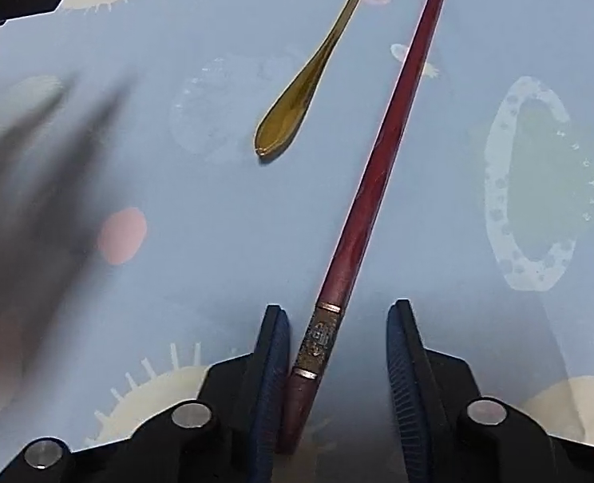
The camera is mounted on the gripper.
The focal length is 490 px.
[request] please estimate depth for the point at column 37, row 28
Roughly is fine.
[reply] Somewhere near 0.21 m.
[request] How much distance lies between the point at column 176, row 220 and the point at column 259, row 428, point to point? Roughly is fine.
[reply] approx 0.08 m
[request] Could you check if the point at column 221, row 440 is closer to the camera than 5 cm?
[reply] no
